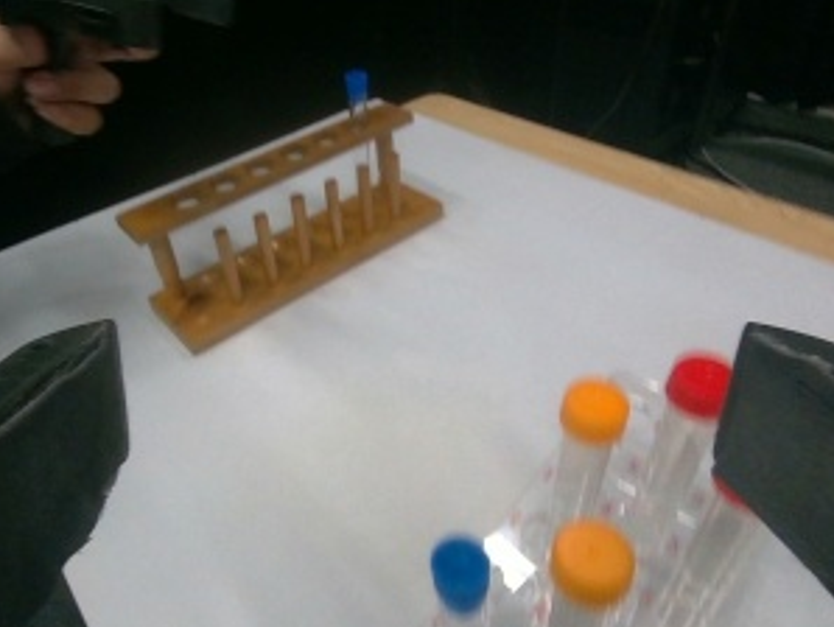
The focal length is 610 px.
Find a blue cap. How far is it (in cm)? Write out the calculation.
Position in the image: (460, 555)
Endpoints: (460, 536), (460, 611)
Apparent size = 611 − 536 = 75 px
Physical size ≈ 2.0 cm
Distance from the camera = focal length × physical size / apparent size = 610 × 2.0 / 75 = 16.3 cm
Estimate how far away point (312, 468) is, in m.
0.333
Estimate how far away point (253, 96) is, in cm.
130.3
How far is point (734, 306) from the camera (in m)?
0.401
